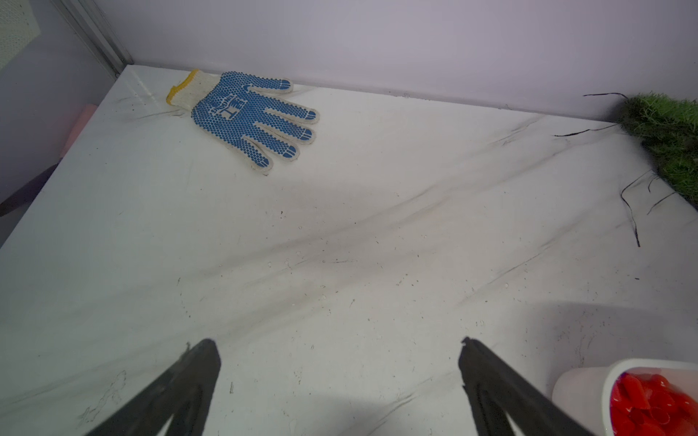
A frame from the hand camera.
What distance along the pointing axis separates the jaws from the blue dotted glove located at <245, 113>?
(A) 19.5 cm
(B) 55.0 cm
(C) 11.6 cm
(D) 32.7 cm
D
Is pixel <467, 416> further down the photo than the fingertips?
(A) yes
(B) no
A
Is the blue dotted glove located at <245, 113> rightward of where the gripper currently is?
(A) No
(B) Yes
A
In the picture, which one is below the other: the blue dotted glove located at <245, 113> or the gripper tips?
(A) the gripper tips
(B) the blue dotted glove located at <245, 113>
A
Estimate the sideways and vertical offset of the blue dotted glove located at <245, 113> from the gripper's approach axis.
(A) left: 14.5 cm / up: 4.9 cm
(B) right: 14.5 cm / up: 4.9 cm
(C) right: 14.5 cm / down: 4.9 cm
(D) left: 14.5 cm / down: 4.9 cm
A
